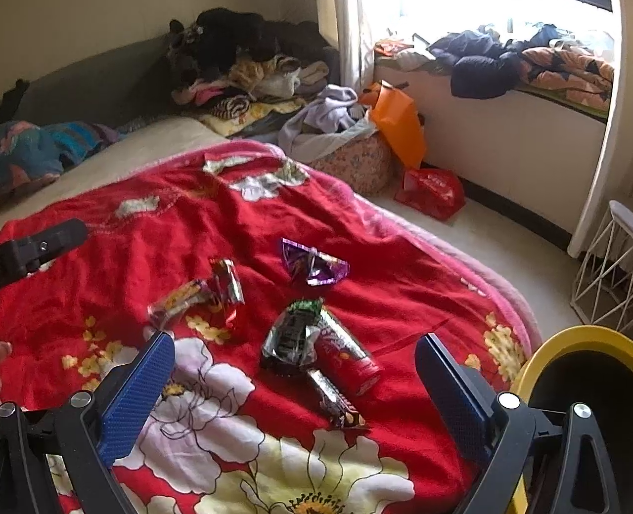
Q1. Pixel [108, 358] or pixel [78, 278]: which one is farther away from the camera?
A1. pixel [78, 278]

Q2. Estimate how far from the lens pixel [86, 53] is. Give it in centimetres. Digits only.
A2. 133.7

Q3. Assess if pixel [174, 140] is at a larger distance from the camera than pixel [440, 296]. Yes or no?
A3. Yes.

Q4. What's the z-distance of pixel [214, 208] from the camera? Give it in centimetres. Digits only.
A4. 47.2

